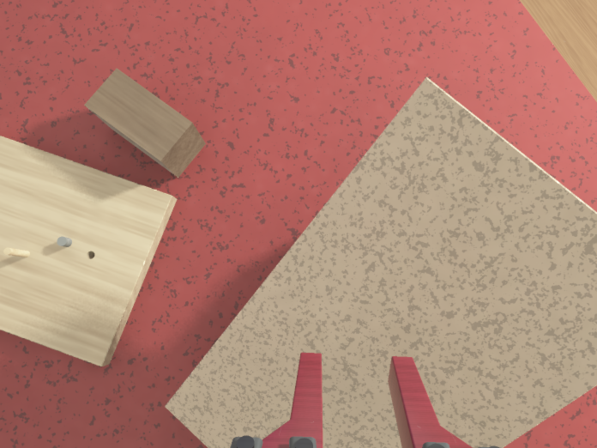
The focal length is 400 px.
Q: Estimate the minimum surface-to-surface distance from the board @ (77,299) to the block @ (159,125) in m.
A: About 0.015 m
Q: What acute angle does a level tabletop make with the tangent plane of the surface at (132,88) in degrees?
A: About 0 deg
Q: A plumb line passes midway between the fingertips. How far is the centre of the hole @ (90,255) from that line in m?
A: About 0.169 m
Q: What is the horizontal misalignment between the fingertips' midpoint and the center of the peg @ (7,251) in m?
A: About 0.210 m
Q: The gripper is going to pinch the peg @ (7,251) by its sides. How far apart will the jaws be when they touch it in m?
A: About 0.005 m
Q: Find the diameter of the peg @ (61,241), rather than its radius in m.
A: About 0.006 m
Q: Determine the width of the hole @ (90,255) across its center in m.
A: About 0.005 m
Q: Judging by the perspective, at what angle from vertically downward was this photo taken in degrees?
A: About 10 deg
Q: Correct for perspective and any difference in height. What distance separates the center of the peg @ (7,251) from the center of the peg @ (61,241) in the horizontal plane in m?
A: About 0.027 m
